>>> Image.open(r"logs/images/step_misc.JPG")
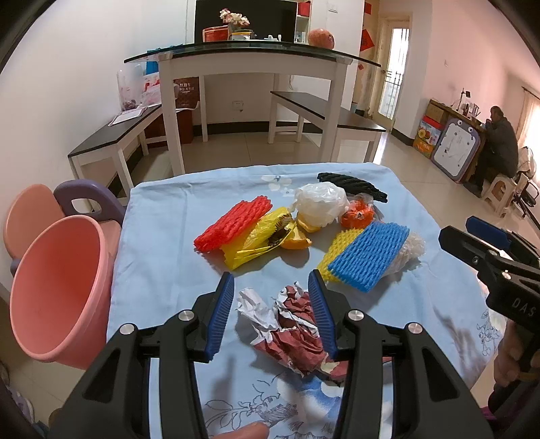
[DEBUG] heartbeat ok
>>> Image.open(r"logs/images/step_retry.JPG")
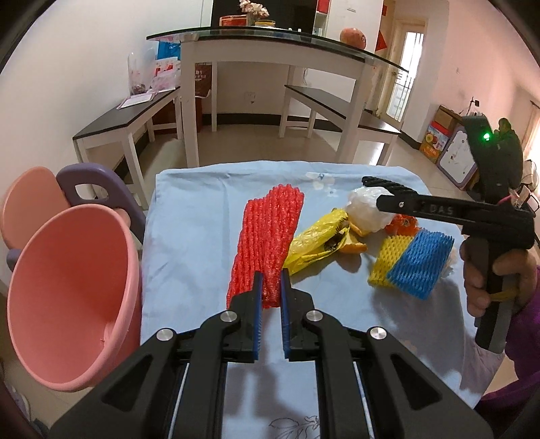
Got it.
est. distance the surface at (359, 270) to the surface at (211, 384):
21 centimetres.
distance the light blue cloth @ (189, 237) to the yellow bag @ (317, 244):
14 centimetres.
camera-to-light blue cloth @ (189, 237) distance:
22 centimetres.
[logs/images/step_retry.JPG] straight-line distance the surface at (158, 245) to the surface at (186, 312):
8 centimetres.
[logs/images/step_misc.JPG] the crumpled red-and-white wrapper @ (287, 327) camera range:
16 centimetres.
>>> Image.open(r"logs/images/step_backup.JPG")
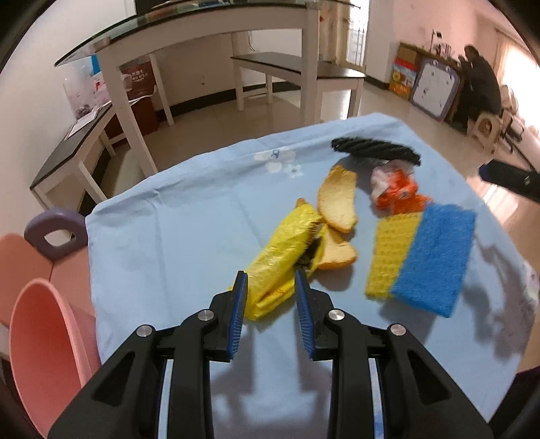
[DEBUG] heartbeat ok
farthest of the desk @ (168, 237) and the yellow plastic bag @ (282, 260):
The desk.
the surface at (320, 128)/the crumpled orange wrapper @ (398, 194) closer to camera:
The crumpled orange wrapper @ (398, 194).
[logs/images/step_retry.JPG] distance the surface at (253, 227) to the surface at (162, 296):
11 centimetres.
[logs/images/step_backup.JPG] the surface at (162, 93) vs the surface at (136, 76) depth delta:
20 centimetres.
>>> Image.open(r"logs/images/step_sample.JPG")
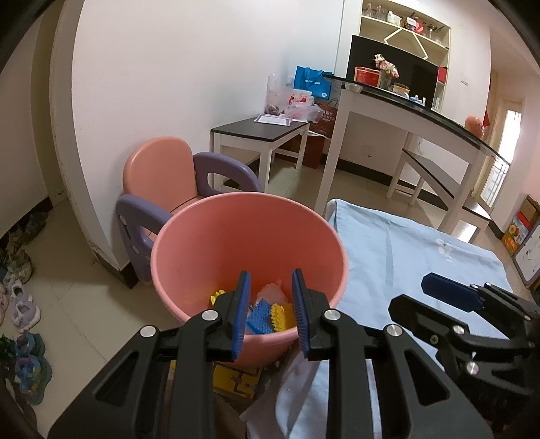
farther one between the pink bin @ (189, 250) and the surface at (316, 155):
The surface at (316, 155).
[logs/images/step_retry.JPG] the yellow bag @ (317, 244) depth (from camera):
21 centimetres.
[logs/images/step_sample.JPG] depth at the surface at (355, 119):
156 centimetres.
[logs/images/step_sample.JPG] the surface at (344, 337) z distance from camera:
6 centimetres.
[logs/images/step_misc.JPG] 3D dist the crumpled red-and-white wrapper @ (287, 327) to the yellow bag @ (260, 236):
10 centimetres.
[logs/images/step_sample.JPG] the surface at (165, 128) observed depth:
61 centimetres.
